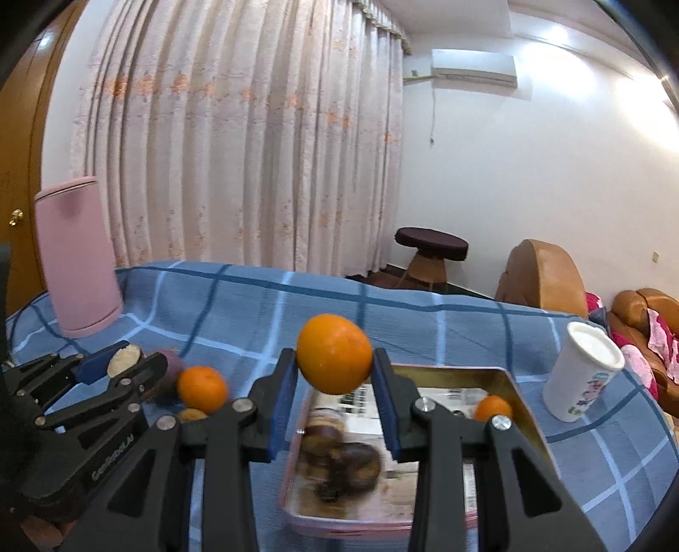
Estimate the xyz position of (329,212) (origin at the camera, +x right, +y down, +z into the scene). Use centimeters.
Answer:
(-1.6, -53.0, 170.0)

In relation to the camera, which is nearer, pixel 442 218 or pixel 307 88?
pixel 307 88

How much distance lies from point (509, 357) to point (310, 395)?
268 mm

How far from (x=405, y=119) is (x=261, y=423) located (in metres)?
2.76

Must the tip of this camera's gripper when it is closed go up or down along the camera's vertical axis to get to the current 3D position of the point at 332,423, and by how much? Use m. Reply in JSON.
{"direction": "down", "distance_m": 0.064}

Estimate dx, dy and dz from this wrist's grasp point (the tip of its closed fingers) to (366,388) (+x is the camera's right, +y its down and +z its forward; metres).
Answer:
(0.033, 0.061, 0.116)

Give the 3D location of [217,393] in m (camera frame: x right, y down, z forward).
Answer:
(-0.101, 0.091, 0.202)

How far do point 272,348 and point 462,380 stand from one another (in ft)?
0.72

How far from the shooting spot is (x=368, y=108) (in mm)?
1664

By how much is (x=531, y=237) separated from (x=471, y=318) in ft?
7.35

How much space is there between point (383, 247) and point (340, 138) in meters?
1.22

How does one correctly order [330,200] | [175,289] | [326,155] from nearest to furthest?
[175,289] → [326,155] → [330,200]

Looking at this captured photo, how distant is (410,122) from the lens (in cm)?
208.0

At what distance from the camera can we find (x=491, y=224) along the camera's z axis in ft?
6.57

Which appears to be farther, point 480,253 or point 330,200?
point 480,253

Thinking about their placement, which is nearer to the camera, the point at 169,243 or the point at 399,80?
the point at 169,243

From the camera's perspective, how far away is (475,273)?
224.5cm

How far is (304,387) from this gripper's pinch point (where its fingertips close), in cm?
14.6

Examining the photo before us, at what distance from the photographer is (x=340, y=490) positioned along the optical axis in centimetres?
14.0

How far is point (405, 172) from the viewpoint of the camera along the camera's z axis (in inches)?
90.92

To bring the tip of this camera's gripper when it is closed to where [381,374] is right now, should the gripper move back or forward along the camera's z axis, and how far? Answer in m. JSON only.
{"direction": "back", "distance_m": 0.031}

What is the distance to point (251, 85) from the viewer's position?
36.12 inches

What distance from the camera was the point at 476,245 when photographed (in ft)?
7.08

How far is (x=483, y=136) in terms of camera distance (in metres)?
1.73

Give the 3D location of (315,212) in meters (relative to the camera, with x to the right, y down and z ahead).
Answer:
(-0.103, -0.487, 1.578)

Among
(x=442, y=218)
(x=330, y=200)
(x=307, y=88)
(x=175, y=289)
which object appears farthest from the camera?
(x=442, y=218)

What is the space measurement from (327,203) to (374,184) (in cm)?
61.9
